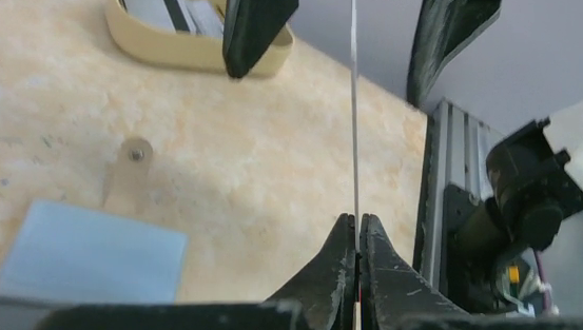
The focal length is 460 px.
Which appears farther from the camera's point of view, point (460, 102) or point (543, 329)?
point (460, 102)

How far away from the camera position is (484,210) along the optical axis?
0.418 metres

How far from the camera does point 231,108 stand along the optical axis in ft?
1.550

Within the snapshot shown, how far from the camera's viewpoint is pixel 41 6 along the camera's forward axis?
0.459 meters

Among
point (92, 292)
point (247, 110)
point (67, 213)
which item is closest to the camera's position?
point (92, 292)

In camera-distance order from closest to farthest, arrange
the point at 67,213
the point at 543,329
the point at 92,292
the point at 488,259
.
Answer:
the point at 543,329 → the point at 92,292 → the point at 67,213 → the point at 488,259

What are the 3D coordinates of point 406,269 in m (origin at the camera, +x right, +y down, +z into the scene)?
(0.024, 0.022, 0.094)

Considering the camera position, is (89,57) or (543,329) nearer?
(543,329)

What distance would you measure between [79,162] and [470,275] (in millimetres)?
352

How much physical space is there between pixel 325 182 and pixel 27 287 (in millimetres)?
257

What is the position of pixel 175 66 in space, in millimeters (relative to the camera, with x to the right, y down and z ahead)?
(-112, -97, 472)

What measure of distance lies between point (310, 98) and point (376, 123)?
9.4cm

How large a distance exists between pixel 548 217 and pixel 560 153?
5.5 cm

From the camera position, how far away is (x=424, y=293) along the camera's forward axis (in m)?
0.079

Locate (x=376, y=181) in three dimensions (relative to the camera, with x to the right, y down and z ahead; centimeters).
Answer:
(9.4, 1.8, 49.0)

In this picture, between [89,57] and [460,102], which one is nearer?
[89,57]

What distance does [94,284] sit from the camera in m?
0.289

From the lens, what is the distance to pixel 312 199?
43.0cm

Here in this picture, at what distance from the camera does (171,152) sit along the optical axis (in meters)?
0.399

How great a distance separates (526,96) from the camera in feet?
2.151

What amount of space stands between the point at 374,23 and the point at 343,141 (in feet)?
0.804

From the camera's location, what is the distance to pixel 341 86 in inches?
23.35

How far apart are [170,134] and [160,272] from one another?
0.143 metres
